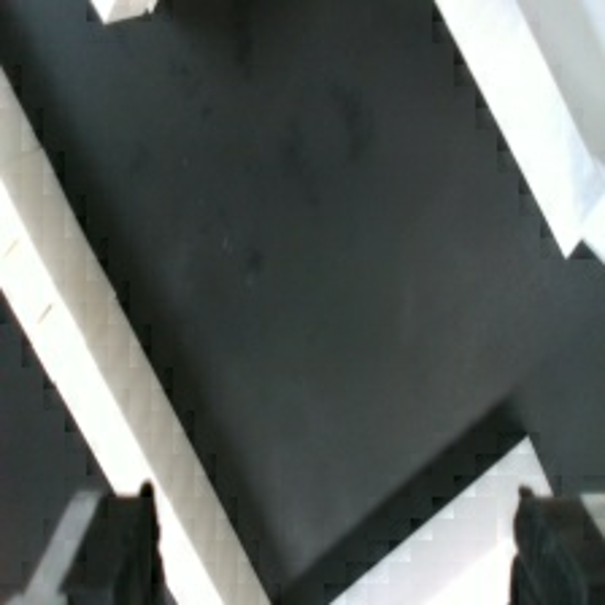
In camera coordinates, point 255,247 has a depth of 21 cm.
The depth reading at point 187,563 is 21 cm.
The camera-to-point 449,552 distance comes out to 22 cm.
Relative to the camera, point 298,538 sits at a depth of 24 cm.
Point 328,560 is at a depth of 24 cm.
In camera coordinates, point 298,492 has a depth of 24 cm.
